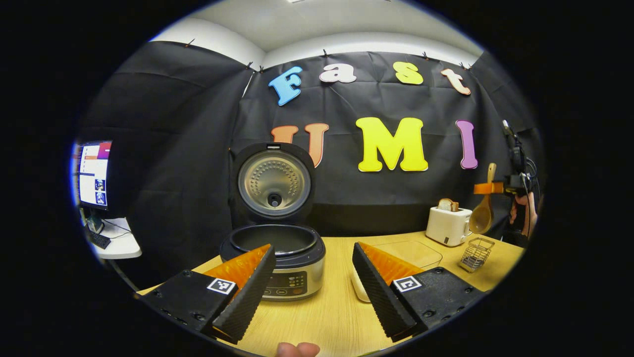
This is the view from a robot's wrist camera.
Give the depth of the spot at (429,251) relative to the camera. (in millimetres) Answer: 398 millimetres
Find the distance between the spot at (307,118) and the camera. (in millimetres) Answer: 799 millimetres
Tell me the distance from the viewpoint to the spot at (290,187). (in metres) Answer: 0.413 metres
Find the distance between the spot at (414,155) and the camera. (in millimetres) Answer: 605 millimetres
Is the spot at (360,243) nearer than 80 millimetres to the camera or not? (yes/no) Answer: No
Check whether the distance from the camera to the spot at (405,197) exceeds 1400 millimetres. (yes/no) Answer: No
